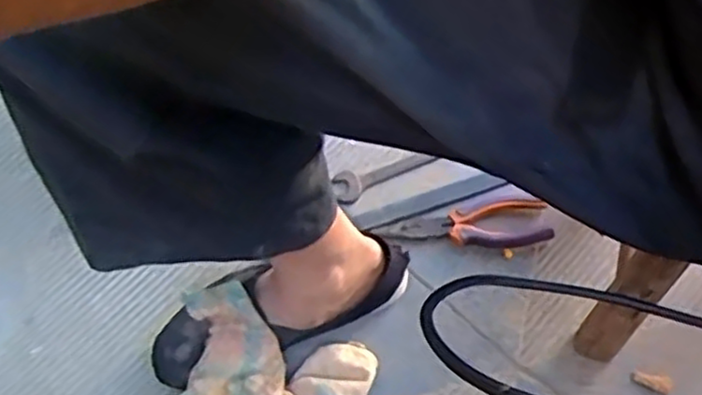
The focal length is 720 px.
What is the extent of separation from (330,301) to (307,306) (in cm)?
2.2

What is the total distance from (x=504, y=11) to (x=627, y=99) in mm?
82

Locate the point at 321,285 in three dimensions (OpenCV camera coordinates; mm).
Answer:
(-24, 77, 629)

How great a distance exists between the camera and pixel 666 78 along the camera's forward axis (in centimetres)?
34.4

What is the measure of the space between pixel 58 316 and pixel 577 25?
2.063 feet

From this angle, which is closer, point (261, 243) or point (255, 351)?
point (261, 243)

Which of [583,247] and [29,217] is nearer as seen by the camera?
[583,247]

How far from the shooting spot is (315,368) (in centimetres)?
68.1

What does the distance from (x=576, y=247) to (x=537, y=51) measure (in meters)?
0.41

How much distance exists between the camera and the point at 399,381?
2.247 feet

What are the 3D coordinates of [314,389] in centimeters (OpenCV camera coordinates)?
(-3.2, 17.8, 66.3)

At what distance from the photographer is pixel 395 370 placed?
0.69 meters

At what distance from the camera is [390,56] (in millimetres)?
331

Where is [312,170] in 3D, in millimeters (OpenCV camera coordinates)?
(-25, -18, 512)

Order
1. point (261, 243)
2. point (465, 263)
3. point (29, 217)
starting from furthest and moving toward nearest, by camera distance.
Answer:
1. point (29, 217)
2. point (465, 263)
3. point (261, 243)

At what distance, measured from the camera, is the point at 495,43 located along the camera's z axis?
347mm

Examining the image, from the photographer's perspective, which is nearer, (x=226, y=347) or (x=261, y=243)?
(x=261, y=243)

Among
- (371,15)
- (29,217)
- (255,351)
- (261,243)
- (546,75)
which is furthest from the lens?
(29,217)

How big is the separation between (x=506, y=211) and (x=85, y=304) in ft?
1.47

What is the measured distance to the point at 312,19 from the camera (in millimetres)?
316

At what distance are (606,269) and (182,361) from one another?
1.389ft

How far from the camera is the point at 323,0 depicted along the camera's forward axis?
316mm

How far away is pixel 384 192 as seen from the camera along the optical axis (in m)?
0.77
